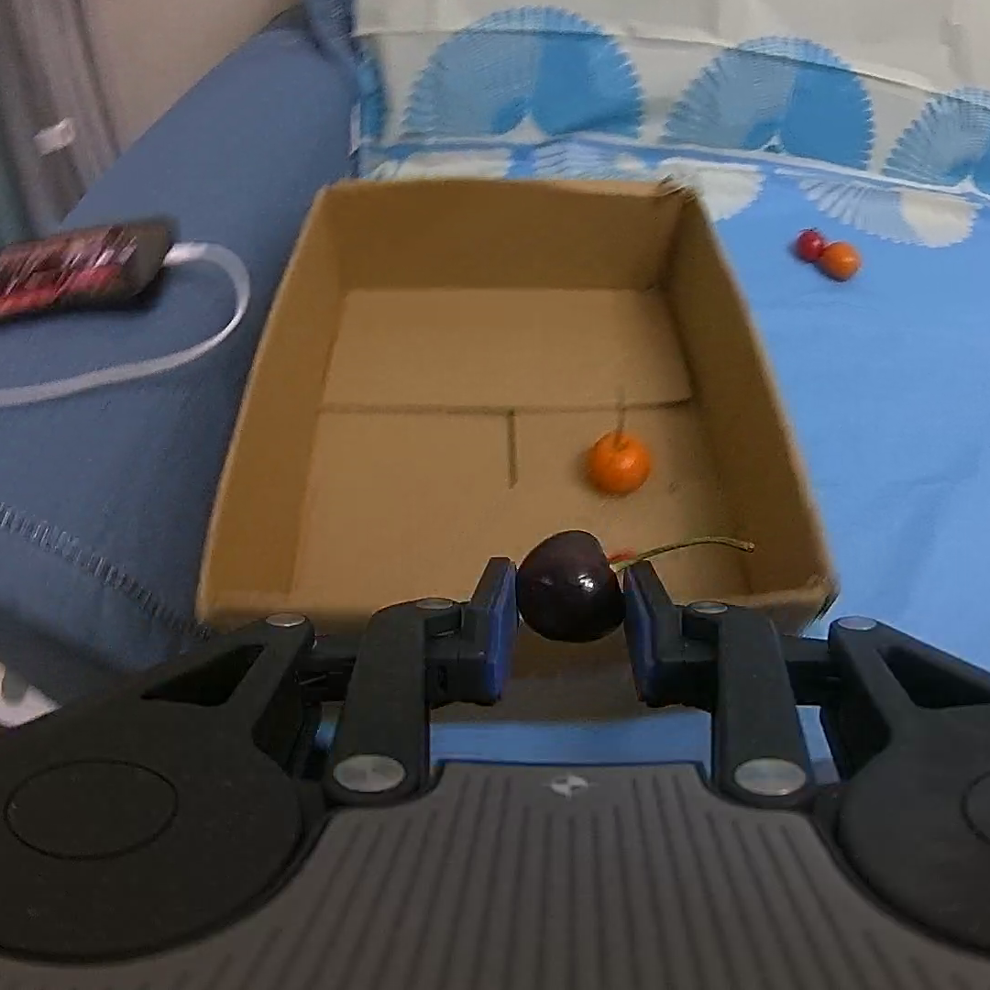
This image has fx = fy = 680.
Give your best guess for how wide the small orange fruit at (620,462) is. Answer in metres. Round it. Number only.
0.04
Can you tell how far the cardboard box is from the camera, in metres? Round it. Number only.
0.52
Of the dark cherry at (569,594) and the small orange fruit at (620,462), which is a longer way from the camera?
small orange fruit
